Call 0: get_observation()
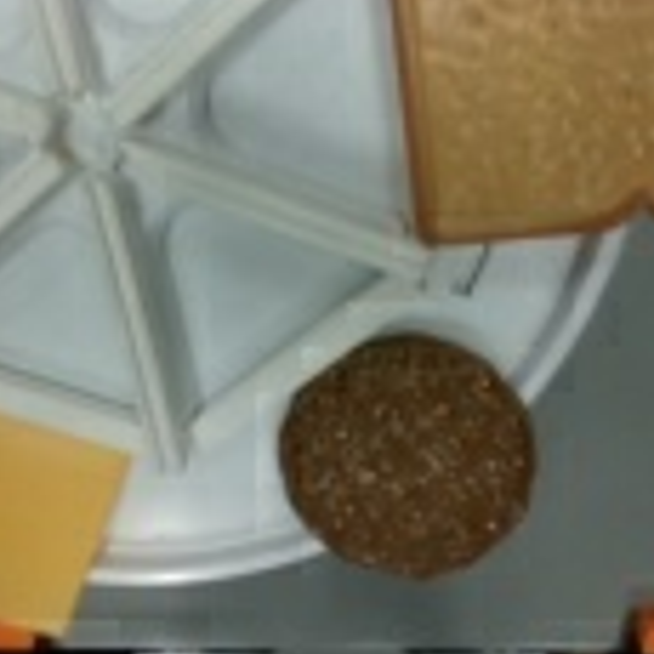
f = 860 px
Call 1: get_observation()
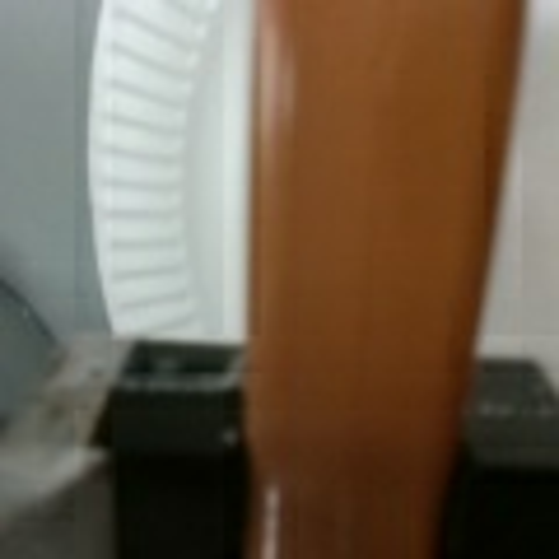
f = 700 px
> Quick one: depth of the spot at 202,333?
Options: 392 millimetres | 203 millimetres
203 millimetres
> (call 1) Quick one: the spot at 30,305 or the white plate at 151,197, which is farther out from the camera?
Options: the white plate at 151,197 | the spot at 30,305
the spot at 30,305
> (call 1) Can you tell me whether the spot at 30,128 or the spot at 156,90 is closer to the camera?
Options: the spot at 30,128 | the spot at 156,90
the spot at 156,90
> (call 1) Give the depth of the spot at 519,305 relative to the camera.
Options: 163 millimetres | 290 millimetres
163 millimetres
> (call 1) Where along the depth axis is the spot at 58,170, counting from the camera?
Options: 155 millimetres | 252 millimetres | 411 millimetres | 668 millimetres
252 millimetres
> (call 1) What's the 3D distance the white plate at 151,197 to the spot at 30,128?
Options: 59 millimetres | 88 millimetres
88 millimetres
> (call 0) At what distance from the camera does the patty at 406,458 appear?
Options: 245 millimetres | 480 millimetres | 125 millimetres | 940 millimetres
245 millimetres
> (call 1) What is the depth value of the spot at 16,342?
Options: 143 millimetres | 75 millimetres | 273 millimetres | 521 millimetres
273 millimetres
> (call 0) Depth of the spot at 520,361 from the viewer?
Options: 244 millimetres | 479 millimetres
244 millimetres
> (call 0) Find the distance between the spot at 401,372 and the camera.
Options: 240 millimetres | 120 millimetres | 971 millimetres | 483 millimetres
240 millimetres
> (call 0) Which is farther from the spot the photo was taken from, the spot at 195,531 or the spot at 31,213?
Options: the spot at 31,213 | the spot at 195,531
the spot at 195,531
